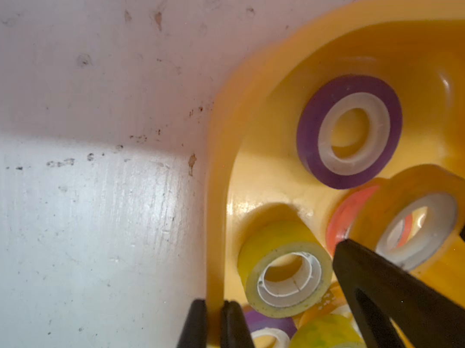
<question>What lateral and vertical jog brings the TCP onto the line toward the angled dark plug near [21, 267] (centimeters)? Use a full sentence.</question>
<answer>I don't see any angled dark plug in this image.</answer>
<question>Find the tray. Give the pixel, then the depth in centimeters.</question>
<answer>[215, 214], 9.1 cm</answer>
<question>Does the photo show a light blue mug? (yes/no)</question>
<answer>No.</answer>
